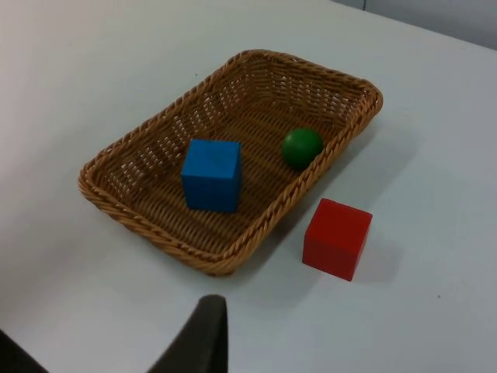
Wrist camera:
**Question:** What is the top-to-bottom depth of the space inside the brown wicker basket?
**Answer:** 2.0 inches.

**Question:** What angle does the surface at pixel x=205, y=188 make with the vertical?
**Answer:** 1 degree.

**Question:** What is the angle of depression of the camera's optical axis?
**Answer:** 48 degrees.

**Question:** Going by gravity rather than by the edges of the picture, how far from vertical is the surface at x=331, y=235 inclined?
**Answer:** 87 degrees.

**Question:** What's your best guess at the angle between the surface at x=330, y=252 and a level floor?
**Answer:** 88 degrees.

